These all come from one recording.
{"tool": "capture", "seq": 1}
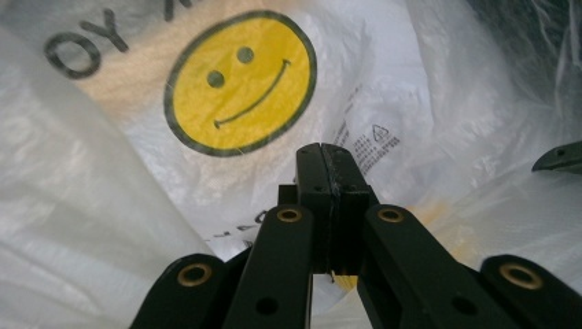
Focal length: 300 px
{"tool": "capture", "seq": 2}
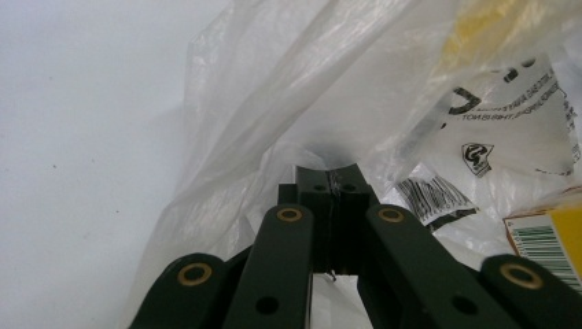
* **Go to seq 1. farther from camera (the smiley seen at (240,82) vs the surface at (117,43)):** The smiley seen at (240,82).
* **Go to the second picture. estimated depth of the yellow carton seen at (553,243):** 4.9 inches.
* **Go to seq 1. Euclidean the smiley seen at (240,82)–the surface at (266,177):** 2.9 inches.
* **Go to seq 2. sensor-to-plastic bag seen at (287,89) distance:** 4.4 inches.
